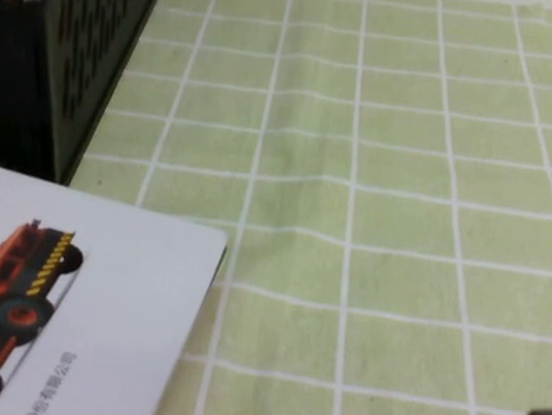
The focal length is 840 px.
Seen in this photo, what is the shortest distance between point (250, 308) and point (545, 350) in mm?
100

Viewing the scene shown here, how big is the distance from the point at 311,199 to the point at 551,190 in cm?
10.1

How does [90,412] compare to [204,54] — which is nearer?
[90,412]

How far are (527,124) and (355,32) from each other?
100 mm

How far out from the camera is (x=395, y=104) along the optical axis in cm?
38.7

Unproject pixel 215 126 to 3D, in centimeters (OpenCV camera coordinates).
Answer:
(-2.6, -3.4, 35.8)

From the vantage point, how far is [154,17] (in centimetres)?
42.1

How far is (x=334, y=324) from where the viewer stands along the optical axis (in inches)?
11.11

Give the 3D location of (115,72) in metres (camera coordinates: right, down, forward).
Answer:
(-0.071, -0.060, 0.371)

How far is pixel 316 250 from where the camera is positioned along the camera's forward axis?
30.8 centimetres

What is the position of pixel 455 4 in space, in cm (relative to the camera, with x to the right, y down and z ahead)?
(9.7, -11.0, 46.6)

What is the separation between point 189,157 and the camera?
340 millimetres

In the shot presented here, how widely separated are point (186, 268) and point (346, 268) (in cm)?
6.0

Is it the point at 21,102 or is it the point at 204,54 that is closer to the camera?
the point at 21,102

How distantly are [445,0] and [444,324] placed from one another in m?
0.237

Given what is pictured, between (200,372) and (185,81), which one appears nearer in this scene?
(200,372)

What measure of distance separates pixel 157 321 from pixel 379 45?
219 mm

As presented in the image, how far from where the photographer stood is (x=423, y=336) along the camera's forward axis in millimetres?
283

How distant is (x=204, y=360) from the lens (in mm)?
264

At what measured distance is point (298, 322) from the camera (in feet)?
0.921

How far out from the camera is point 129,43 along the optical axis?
0.391 m
